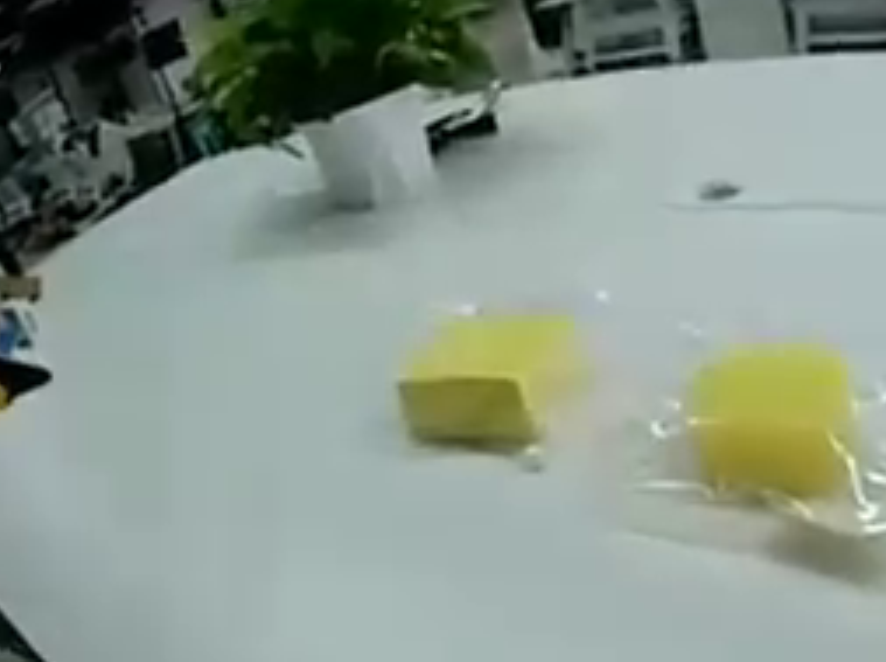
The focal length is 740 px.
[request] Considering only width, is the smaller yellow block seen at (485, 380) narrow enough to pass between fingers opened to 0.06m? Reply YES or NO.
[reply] NO
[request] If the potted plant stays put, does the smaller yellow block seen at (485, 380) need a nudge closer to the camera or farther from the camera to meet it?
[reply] farther
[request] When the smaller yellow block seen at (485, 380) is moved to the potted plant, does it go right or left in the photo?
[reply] left
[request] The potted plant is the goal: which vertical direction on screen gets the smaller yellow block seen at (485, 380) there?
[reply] up
